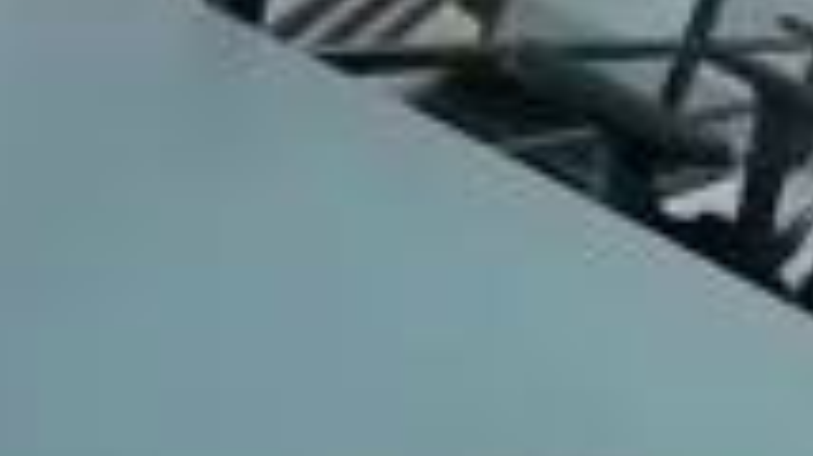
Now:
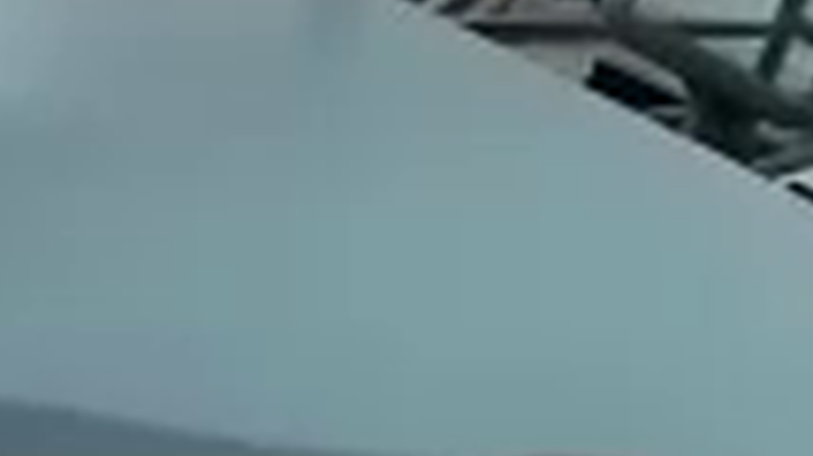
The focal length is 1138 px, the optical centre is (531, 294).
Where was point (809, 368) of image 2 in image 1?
out of view
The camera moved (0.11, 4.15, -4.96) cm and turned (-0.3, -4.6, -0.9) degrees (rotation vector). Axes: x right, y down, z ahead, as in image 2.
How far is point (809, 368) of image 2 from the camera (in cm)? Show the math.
In image 1: out of view, so can't triangulate
Depth ≈ 41.2 cm
